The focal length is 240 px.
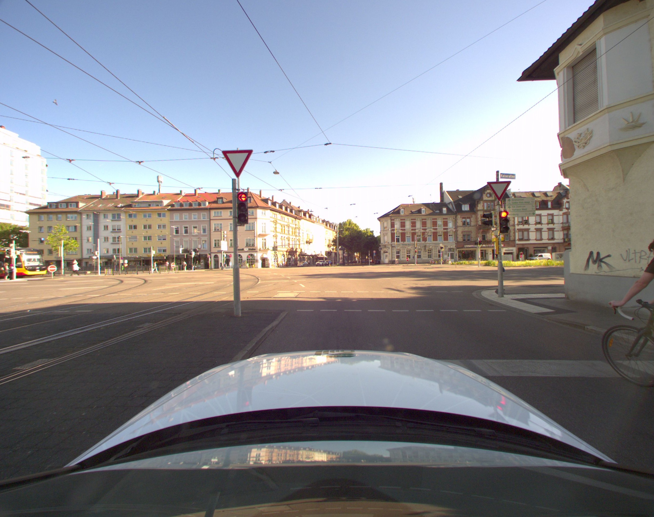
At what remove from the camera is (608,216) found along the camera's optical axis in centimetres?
649

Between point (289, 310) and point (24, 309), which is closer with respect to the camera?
point (289, 310)

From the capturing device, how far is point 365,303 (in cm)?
803

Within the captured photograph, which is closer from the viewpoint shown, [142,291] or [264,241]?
[142,291]

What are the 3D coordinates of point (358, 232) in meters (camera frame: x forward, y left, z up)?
(69.10, -7.65, 6.85)

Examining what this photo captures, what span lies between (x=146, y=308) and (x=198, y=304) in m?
1.45

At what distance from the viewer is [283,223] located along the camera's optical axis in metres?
66.9

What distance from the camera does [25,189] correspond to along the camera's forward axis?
77831 millimetres

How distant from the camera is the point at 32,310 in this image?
7608 millimetres

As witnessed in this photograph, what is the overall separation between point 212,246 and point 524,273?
58.6m

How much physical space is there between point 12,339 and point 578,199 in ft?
46.0

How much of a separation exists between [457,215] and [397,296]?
55.8 metres

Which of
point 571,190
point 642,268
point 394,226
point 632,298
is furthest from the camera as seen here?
point 394,226

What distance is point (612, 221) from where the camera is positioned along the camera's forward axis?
6.41 metres

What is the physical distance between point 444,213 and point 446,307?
56065 mm

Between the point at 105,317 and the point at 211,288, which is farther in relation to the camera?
the point at 211,288

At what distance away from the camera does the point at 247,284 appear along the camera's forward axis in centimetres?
1419

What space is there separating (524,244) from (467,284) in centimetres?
5799

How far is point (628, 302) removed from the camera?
288 cm

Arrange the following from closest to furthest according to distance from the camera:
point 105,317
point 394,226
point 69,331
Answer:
point 69,331 < point 105,317 < point 394,226

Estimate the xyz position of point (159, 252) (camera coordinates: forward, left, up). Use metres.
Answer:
(58.82, 41.38, 1.19)

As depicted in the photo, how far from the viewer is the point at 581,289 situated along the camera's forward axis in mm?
7207

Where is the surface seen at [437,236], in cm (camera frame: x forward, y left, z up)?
(5732, -2476, 479)
